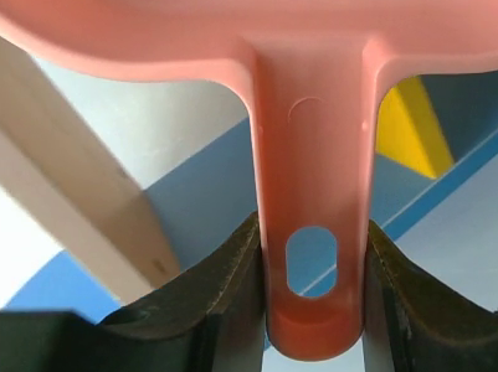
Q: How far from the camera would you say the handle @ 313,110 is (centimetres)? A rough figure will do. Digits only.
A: 10
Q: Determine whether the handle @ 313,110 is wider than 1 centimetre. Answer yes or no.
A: yes
